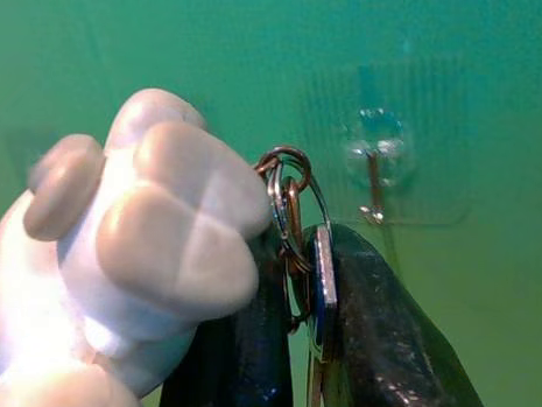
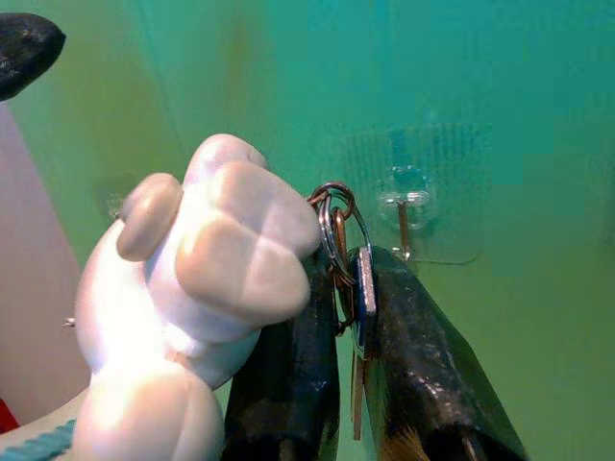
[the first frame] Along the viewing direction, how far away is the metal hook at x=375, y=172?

156 mm.

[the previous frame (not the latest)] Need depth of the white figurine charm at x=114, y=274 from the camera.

58 mm.

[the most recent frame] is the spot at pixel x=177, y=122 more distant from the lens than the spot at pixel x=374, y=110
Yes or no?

Yes.

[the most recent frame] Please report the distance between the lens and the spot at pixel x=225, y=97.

175 mm.

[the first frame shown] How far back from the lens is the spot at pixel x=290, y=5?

145 mm.

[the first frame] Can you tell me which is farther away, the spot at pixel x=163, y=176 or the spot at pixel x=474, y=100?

The spot at pixel x=474, y=100.

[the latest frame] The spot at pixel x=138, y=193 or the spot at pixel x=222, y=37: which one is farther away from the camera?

The spot at pixel x=222, y=37.

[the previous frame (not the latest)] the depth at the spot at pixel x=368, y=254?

81 mm.

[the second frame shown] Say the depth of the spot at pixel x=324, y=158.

162 mm.

